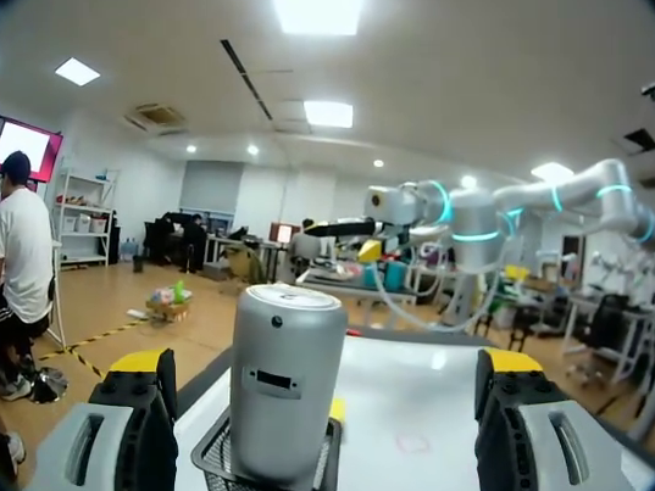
The distance from the camera to the point at 367,28 is 4.8 feet.
The photo places the point at 400,244 at a depth of 1.5 feet.
A string stretched from the point at 273,40 to the point at 367,28 would measure 2.7 feet.
From the lens, the point at 482,330 is about 8.9 feet away.
Out of the point at 431,133 and the point at 145,329, the one further from the camera is the point at 431,133.
From the viewpoint of this photo, the point at 273,40 is 5.5 feet away.
The photo places the point at 287,458 at a depth of 0.3 feet.
The Euclidean distance from the point at 431,133 to the point at 145,329 measures 13.2 feet.
